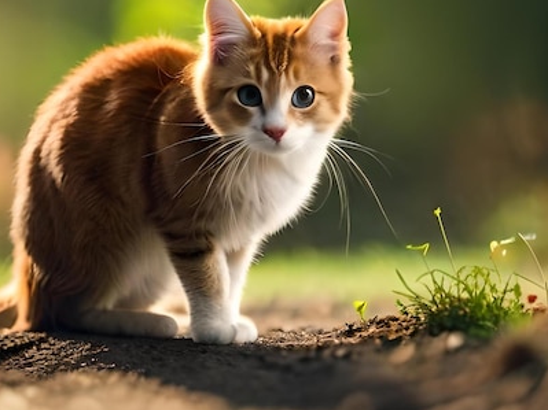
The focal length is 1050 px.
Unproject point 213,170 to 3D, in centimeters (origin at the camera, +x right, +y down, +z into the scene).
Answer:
(-16, -9, 277)

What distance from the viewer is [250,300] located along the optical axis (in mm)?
4338

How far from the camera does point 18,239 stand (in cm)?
312

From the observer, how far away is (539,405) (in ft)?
6.19

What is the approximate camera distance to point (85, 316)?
2.91 m

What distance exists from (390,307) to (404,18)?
4795 millimetres

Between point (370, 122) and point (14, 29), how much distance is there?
258 centimetres

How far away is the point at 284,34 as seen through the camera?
8.96 ft

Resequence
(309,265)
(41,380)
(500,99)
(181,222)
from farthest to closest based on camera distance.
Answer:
(500,99)
(309,265)
(181,222)
(41,380)

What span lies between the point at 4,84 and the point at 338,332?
491 centimetres

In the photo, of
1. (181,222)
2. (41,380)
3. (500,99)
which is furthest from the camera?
(500,99)

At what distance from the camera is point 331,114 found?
9.05 feet

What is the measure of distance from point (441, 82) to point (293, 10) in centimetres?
131

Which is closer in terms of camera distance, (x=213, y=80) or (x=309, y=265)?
(x=213, y=80)

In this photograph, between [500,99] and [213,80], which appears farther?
[500,99]

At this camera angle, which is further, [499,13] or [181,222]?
[499,13]

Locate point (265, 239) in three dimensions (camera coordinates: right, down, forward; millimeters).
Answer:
(-25, 103, 3149)

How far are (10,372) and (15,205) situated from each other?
74 centimetres

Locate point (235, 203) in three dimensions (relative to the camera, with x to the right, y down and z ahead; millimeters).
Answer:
(-101, -4, 2758)

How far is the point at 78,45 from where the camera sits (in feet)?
24.4

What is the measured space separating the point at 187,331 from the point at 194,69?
78 cm

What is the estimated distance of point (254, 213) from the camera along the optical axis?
279 centimetres

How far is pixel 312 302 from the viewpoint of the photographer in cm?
413
